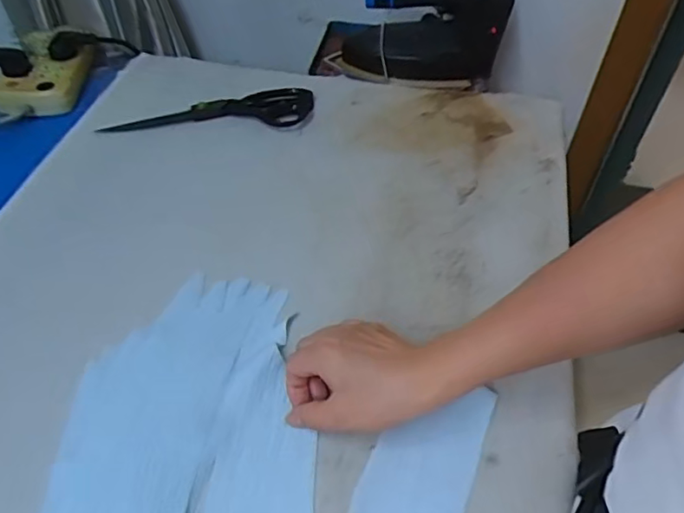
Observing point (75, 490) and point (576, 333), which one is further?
point (75, 490)

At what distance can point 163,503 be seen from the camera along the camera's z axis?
435 millimetres

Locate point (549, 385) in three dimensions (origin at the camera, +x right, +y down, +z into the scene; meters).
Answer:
(0.174, 0.108, 0.483)

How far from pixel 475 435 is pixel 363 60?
609mm

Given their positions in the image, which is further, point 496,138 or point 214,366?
point 496,138

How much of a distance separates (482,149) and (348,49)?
0.976 ft

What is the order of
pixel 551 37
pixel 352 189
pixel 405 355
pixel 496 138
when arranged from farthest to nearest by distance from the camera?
pixel 551 37 > pixel 496 138 > pixel 352 189 > pixel 405 355

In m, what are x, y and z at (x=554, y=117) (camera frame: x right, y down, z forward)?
(0.271, -0.178, 0.733)

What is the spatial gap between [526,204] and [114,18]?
2.784 ft

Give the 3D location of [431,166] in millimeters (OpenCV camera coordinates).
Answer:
(107, -108, 691)

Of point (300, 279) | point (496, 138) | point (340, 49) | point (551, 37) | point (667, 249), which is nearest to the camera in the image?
point (667, 249)

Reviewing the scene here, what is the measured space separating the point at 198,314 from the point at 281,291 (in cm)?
8.4

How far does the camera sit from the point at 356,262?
0.598 m

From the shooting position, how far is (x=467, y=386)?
0.410 meters

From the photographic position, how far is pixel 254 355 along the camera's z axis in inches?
19.96

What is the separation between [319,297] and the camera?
57.1 centimetres

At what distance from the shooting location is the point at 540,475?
44.7cm

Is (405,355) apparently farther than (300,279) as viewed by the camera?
No

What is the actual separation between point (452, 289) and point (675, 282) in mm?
243

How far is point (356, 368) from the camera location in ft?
1.393

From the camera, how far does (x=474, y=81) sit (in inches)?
33.51

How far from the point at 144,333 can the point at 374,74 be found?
54.3 cm

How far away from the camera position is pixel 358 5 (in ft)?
3.088
